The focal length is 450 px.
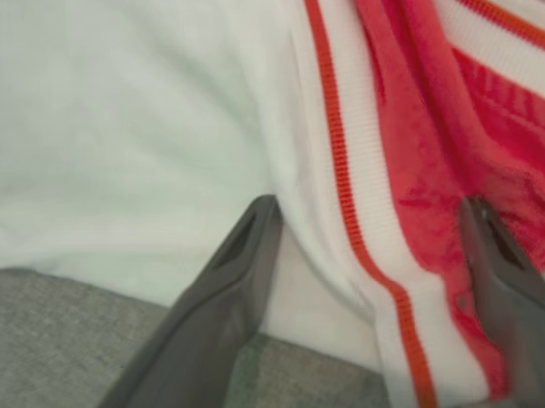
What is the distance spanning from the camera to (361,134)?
0.098 metres

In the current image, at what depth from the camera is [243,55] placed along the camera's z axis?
0.329ft

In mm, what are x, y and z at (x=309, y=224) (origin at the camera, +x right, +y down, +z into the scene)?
(8, 4, 97)

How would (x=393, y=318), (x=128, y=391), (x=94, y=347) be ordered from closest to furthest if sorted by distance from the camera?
(x=128, y=391) → (x=393, y=318) → (x=94, y=347)

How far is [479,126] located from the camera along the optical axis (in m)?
0.092

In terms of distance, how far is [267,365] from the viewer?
0.322ft

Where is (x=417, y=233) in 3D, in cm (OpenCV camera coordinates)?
(3.3, 0.7, 9.7)

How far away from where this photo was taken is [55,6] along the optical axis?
117 mm

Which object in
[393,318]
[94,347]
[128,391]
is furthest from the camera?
[94,347]

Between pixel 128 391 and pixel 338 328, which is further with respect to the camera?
pixel 338 328

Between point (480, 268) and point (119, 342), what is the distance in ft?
0.272

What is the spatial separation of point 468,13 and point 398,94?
0.99 inches

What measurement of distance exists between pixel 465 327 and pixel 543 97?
0.053m

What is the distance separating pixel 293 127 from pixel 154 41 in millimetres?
39

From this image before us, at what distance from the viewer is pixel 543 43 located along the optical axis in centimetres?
8.9

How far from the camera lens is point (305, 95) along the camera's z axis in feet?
0.332

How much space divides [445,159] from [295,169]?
3.5 cm

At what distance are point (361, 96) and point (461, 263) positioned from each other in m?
0.044

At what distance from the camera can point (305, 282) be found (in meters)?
0.102

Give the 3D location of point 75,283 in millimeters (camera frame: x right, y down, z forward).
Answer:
(-48, 20, 122)

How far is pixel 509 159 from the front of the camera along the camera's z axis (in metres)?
0.091

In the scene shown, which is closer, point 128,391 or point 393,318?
point 128,391

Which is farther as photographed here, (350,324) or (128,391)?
(350,324)
